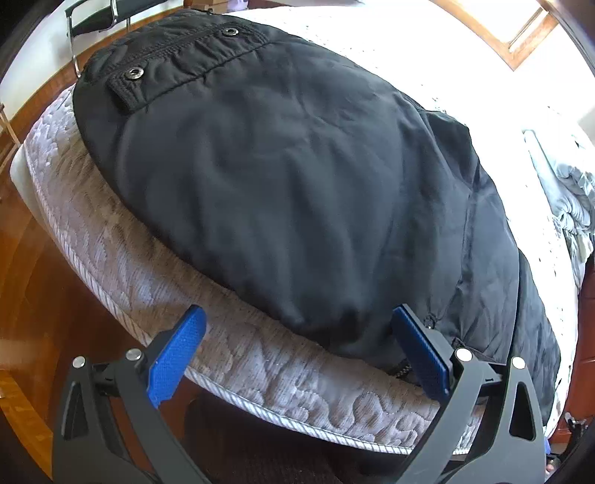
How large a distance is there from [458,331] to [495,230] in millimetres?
167

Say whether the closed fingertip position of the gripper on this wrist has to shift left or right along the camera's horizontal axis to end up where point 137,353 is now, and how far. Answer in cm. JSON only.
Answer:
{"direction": "left", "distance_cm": 5.7}

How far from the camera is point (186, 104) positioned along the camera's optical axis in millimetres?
145

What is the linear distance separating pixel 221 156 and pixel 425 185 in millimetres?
182

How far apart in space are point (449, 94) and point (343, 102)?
0.490 metres

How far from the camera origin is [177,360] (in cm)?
7.5

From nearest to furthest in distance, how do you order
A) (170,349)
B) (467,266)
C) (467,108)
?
(170,349) → (467,266) → (467,108)

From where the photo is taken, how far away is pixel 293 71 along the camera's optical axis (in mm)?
191

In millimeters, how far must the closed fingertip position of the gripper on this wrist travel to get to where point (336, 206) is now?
75

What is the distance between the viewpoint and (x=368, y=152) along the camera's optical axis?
0.182 meters

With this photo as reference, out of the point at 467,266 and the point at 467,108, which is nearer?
the point at 467,266

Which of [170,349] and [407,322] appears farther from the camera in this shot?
[407,322]

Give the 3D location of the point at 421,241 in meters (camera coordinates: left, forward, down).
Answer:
(-0.102, 0.173, -0.008)

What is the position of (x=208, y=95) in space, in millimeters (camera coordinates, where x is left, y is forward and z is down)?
(76, 154, -131)

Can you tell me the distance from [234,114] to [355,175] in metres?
0.107

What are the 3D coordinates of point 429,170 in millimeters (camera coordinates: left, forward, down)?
(-135, 201, -82)

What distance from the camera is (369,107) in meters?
0.203

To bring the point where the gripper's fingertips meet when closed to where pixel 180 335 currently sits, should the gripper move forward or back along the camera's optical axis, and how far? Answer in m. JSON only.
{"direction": "back", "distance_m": 0.050}

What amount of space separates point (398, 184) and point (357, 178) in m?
0.043

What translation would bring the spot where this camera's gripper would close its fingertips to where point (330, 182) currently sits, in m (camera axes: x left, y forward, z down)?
(-0.024, 0.031, -0.084)

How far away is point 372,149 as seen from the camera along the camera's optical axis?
0.605 feet

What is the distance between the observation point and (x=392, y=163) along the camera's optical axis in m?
0.186

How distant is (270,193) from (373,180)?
0.283ft

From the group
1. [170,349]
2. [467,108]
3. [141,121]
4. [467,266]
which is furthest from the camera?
[467,108]

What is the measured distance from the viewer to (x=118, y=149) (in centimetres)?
12.1

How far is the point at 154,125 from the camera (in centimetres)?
13.2

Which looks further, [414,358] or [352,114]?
[352,114]
